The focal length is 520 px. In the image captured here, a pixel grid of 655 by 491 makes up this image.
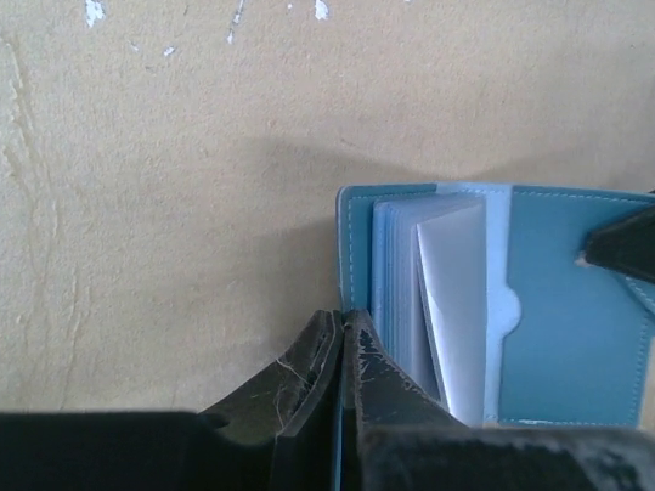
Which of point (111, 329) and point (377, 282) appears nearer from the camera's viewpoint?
point (377, 282)

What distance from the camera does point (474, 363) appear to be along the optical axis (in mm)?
171

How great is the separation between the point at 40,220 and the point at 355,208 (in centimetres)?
9.3

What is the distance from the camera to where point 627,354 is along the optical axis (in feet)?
0.645

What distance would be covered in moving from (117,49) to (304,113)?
0.061m

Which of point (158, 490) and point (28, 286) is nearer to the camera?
point (158, 490)

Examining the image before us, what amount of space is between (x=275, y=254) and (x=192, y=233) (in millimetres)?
29

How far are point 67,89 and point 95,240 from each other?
4.5 cm

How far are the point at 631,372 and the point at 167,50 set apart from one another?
20.6 cm

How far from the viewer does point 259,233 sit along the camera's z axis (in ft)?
0.600

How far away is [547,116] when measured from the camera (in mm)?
217

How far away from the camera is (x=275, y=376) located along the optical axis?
9.5cm

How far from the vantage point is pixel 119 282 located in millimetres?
170

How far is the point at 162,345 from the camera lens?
17.7 cm

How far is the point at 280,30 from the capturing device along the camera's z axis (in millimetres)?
176

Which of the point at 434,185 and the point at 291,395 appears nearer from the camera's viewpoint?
the point at 291,395

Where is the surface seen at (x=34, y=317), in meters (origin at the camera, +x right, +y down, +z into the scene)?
(-0.087, 0.022, 0.164)

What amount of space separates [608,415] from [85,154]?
0.700 ft

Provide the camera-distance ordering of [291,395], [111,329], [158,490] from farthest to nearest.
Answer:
[111,329] → [291,395] → [158,490]

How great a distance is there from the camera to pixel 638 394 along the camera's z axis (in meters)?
0.199

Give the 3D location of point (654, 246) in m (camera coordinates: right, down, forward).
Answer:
(0.115, 0.000, 0.174)

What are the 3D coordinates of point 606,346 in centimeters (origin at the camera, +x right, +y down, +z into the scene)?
(11.0, 4.0, 19.8)

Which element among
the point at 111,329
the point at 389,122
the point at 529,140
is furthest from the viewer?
the point at 529,140
